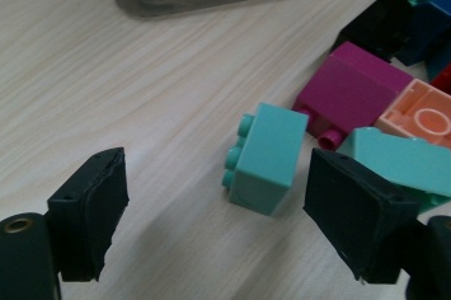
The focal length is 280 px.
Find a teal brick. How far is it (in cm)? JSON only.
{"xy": [263, 158], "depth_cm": 9.9}
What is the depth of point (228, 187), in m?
0.117
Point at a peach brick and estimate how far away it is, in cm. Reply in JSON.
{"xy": [428, 117], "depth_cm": 11.5}
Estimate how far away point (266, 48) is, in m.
0.170
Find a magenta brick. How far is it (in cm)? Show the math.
Pixel: (357, 89)
Edge pixels: (319, 66), (376, 118)
Apparent size = √((376 - 319)² + (118 - 66)²) = 77 px
Real size ≈ 3.3 cm
Distance = focal length · real size / apparent size = 280 · 3.3 / 77 = 12.0 cm
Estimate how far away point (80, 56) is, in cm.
17.1
